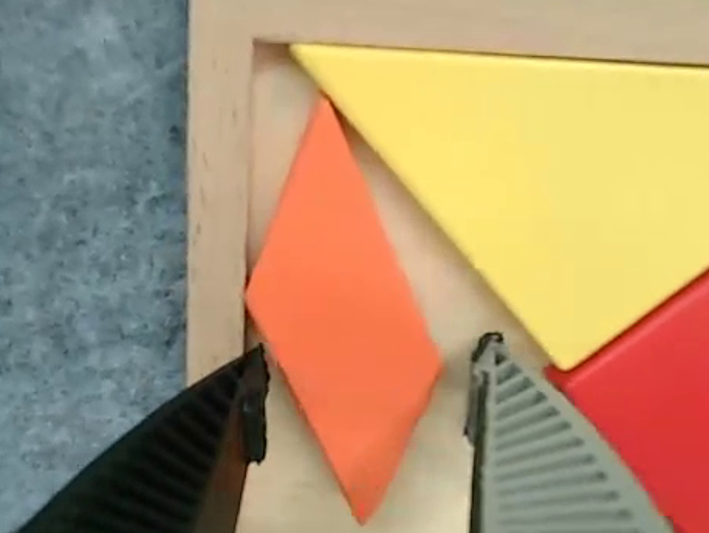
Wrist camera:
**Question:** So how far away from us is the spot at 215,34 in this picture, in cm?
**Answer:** I'd say 10.2 centimetres.

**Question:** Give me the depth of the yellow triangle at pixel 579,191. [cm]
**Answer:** The depth is 11.0 centimetres.

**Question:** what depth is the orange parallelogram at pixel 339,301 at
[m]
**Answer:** I'd say 0.117 metres.

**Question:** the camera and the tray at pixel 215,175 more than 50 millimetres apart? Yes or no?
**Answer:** yes

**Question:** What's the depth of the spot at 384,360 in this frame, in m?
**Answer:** Close to 0.121 metres.

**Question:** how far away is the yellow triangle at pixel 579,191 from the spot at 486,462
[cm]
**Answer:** Somewhere around 4.4 centimetres.

